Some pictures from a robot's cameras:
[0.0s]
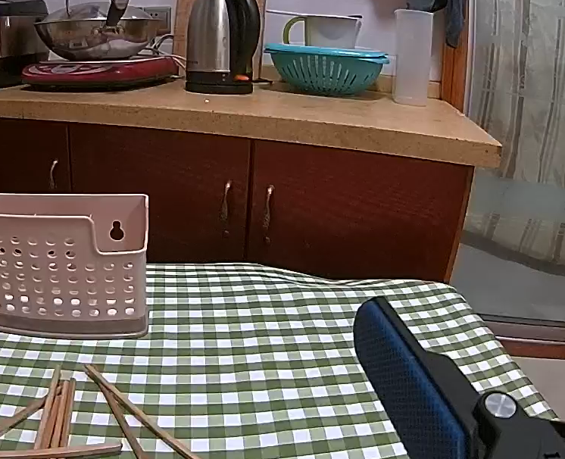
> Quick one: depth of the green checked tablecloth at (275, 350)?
About 493 mm.
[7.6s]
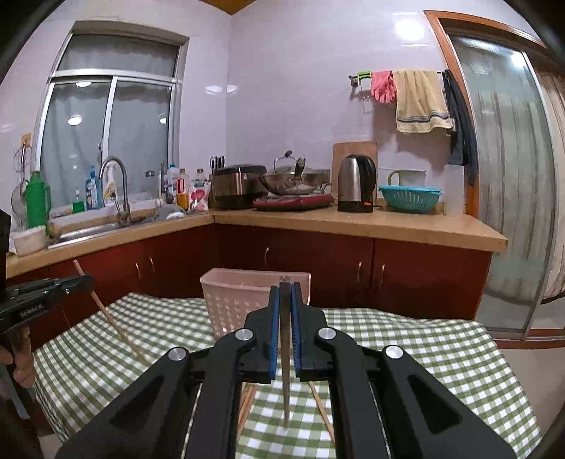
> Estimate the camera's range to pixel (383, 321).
About 430 mm.
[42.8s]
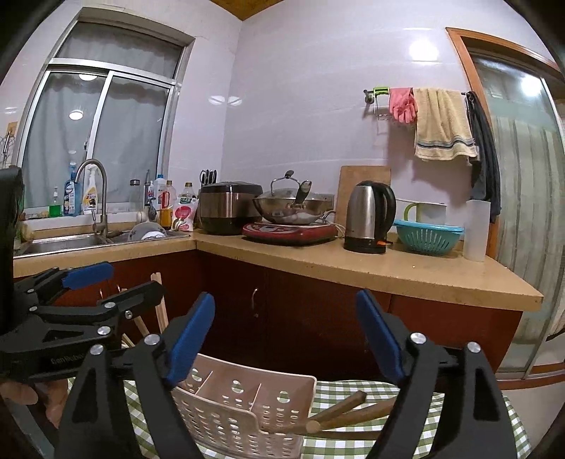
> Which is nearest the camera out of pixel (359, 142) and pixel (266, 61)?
Pixel (359, 142).
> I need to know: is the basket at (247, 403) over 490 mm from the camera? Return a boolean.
False
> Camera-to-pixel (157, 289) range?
About 128 mm.
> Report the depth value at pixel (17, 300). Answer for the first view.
About 430 mm.
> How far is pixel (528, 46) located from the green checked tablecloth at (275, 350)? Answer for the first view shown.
About 1388 mm.
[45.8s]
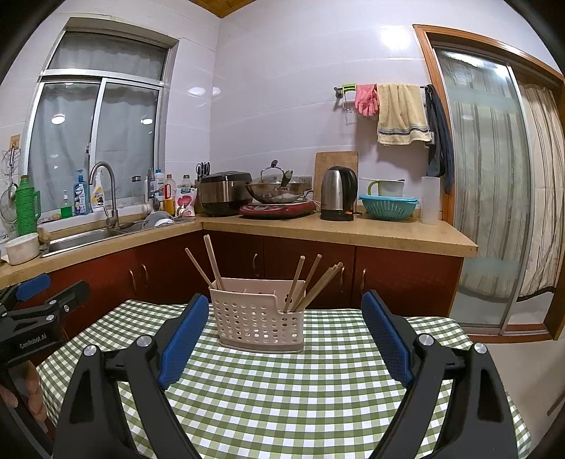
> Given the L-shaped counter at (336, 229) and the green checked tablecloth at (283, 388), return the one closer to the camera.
The green checked tablecloth.
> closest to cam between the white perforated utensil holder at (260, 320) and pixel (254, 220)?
The white perforated utensil holder at (260, 320).
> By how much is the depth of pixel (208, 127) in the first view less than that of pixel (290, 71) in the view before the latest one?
387 mm.
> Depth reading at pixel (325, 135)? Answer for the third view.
About 1065 mm.
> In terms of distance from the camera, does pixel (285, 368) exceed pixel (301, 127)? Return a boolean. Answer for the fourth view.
False
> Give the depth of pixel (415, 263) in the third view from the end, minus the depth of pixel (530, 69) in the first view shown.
-823 mm.
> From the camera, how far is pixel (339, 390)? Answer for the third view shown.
About 329 mm.
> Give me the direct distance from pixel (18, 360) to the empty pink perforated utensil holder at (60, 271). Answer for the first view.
About 108 mm.
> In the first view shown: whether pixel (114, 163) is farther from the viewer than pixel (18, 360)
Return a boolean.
True
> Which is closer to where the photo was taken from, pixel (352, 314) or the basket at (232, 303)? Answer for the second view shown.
The basket at (232, 303).
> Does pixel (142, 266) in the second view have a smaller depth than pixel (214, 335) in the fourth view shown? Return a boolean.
False
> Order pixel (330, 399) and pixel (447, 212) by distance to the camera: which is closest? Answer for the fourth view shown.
Pixel (330, 399).
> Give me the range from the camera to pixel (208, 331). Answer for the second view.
About 426 mm.
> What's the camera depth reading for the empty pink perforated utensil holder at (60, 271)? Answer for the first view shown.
About 424 mm.
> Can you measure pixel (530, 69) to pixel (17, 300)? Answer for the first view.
About 1577 mm.
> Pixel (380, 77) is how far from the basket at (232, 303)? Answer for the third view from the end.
About 1177 mm.
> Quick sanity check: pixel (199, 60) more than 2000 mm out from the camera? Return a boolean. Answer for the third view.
False
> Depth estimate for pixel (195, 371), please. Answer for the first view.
About 446 mm.
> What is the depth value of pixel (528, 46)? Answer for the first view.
About 1324 mm.
